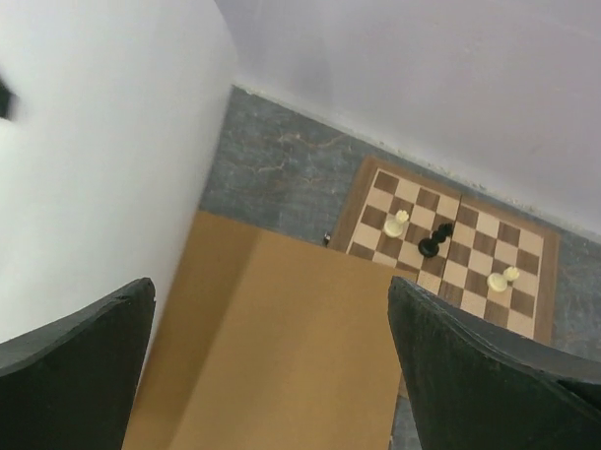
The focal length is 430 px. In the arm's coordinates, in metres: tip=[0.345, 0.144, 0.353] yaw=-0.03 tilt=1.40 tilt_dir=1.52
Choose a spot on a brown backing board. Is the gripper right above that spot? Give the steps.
Brown backing board: at (267, 397)
Spot straight below the gripper: (233, 411)
Offset right in the picture: about 0.034 m
Offset up in the picture: about 0.014 m
Picture right, in the arm's axes = (cos(yaw), sin(yaw)) = (cos(-0.03), sin(-0.03)) = (1.000, -0.030)
Picture up, in the arm's axes = (-sin(yaw), cos(yaw)) = (0.030, 1.000)
Move = offset right * picture right + offset up * picture up = 0.034 * (1.000, -0.030) + 0.014 * (0.030, 1.000) = (0.034, 0.013) m
New position = tip + move = (0.345, 0.144) + (0.034, 0.013) = (0.379, 0.157) m
Length of the move = sqrt(0.034^2 + 0.013^2) = 0.036 m
Lined up (within 0.02 m)? 0.036 >= 0.02, so no
